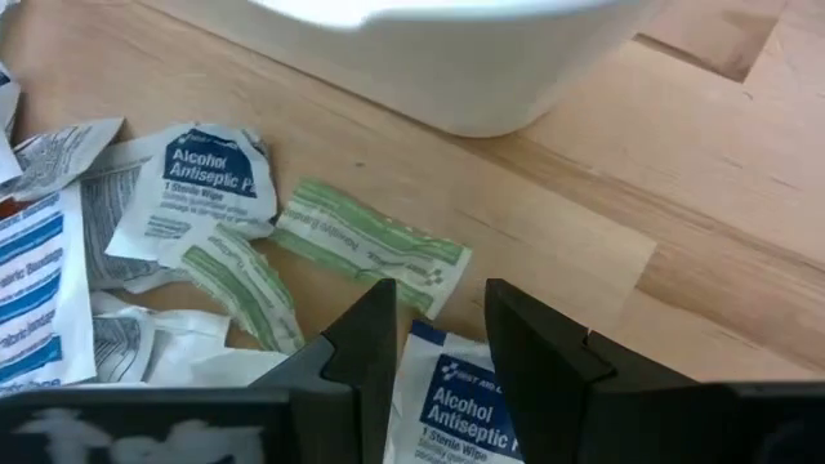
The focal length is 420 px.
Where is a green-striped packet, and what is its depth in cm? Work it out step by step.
Position in the image: (330, 230)
Edge pixels: (289, 205), (454, 285)
Apparent size = √((454 − 289)² + (285 − 205)²) = 183 px
Physical size ≈ 5.1 cm
Distance = focal length × physical size / apparent size = 420 × 5.1 / 183 = 11.7 cm
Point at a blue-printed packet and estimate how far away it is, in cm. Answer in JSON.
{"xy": [451, 427], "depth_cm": 10.9}
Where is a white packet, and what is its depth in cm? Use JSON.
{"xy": [47, 348], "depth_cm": 10.7}
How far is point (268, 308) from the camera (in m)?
0.117
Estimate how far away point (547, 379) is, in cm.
7.3
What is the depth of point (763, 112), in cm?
10.1
